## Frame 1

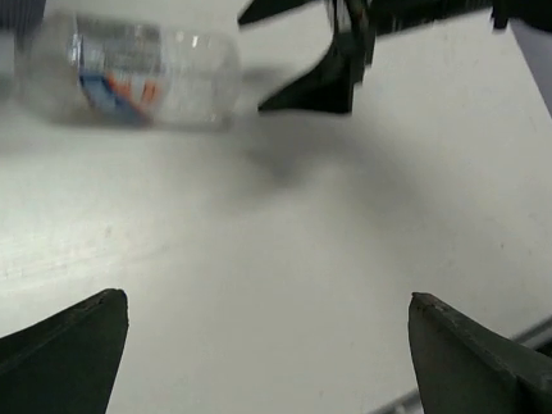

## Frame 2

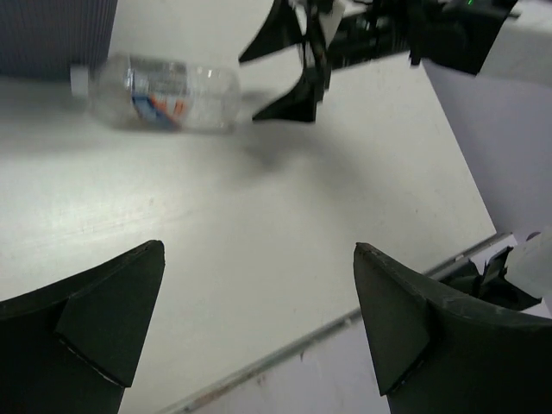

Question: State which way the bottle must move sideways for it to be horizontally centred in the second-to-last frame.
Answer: Right

